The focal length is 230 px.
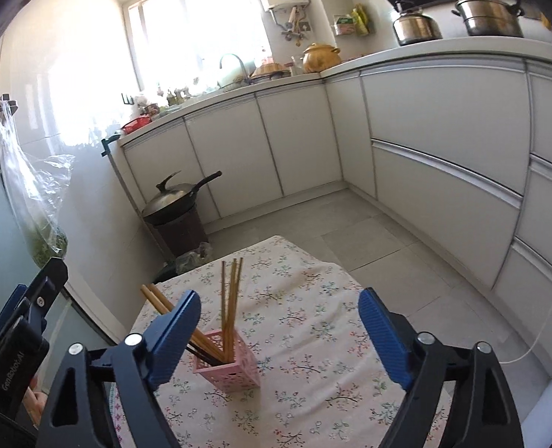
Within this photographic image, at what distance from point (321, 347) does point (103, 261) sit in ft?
2.668

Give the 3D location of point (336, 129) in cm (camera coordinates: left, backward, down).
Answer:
(-35.3, -122.3, -55.6)

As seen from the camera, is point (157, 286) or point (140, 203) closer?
point (157, 286)

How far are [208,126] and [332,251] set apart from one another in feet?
2.952

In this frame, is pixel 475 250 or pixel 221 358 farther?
pixel 475 250

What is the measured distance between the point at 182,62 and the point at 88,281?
67.08 inches

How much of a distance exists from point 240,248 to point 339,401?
0.993m

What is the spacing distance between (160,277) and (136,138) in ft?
2.521

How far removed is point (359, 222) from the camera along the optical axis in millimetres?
1116

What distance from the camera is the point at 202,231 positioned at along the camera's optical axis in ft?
3.833

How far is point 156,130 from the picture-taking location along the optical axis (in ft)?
3.448

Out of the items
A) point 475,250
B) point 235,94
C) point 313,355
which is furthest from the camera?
point 235,94

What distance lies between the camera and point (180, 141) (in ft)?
3.646

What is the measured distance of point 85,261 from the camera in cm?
57.2

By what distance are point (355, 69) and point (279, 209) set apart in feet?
3.069

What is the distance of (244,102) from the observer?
109.7cm

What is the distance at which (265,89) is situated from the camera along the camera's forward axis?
3.555 ft

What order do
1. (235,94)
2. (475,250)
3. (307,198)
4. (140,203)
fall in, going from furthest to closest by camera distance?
(307,198), (140,203), (235,94), (475,250)

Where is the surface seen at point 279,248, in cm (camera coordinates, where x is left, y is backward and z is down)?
(-1.1, -64.5, 6.8)

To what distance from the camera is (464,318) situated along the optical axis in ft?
1.617

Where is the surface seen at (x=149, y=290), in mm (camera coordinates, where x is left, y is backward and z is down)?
(203, -313, 103)

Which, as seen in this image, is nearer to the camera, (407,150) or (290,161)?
(407,150)

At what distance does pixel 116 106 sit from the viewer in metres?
1.004
